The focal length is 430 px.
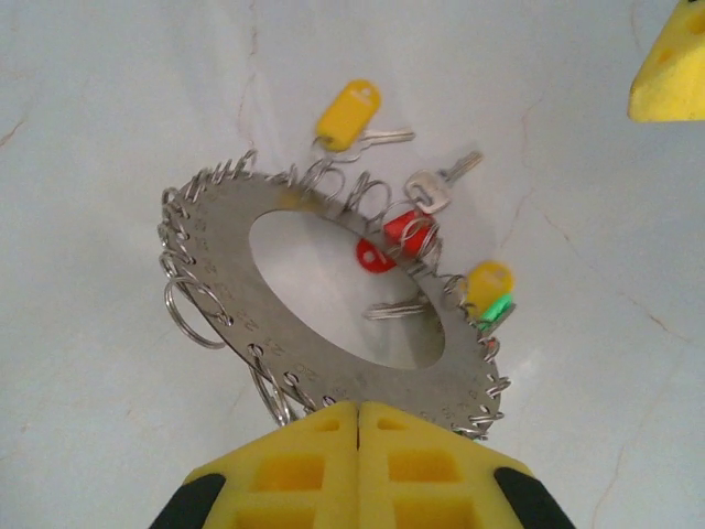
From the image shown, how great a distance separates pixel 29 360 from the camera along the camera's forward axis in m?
0.193

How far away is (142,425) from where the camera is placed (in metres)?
0.198

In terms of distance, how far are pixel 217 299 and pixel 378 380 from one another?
5.2 centimetres

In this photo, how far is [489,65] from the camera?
0.266 meters

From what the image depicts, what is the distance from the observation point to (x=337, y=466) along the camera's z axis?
6.6cm

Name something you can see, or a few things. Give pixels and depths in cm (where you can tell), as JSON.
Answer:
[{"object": "keys", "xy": [410, 234], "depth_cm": 23.5}, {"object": "ring", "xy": [220, 237]}, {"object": "tabletop", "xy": [110, 88], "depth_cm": 21.9}]

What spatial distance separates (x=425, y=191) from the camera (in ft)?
0.801

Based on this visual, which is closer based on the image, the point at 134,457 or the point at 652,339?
the point at 134,457

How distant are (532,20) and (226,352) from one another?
276 millimetres

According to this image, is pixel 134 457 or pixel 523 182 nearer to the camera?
pixel 134 457

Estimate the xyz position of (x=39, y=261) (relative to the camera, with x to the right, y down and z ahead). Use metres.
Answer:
(-0.147, -0.001, 0.200)

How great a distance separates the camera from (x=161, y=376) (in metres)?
0.203

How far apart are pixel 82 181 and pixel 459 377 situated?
0.197 m

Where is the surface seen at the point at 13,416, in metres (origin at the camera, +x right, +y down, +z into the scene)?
(-0.150, 0.067, 0.189)

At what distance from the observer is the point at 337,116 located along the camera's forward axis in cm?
23.6

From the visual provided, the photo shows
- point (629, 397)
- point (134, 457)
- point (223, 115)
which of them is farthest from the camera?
point (629, 397)

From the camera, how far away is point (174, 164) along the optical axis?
8.64 inches

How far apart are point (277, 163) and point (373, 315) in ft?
0.313
